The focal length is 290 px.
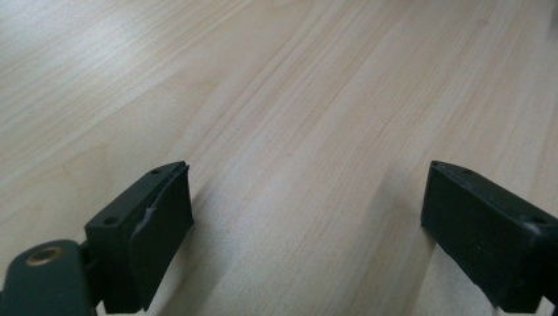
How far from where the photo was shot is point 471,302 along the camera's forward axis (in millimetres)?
90

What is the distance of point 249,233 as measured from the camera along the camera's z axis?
10.1 cm

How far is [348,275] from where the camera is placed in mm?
94

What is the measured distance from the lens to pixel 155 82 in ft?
0.441

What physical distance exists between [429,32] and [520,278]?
134 millimetres

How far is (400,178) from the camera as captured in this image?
110 mm

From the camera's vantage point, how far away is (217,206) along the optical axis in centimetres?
10.6

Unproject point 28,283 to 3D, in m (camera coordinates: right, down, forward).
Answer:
(-0.045, 0.022, 0.051)

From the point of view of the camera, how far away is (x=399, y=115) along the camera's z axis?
125mm

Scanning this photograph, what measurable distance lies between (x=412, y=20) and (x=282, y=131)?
102 mm

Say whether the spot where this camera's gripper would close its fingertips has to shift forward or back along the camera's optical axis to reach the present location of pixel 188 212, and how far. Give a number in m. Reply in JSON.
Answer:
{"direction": "back", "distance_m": 0.019}

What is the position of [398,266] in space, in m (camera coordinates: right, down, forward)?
(0.040, 0.036, 0.095)

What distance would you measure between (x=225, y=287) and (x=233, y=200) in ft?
0.098

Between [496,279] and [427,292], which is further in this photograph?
[427,292]

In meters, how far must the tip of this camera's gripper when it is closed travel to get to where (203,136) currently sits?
0.045

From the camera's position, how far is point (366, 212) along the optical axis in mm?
104

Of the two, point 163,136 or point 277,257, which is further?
point 163,136

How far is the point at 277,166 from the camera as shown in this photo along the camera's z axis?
11.3 cm

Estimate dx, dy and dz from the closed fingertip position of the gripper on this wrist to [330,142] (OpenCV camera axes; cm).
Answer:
(1.2, -1.4, 0.5)

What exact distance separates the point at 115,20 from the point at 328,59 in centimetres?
11.9

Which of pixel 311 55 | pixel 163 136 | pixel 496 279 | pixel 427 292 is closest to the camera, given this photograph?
pixel 496 279

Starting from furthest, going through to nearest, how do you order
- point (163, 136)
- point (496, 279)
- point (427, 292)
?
1. point (163, 136)
2. point (427, 292)
3. point (496, 279)

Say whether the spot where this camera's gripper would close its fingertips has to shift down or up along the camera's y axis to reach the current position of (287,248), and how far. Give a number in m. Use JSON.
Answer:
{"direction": "down", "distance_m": 0.024}

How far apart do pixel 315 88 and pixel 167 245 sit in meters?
0.091

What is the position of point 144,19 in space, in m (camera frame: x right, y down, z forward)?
(-0.075, -0.077, 0.156)

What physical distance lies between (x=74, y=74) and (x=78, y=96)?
0.016 meters
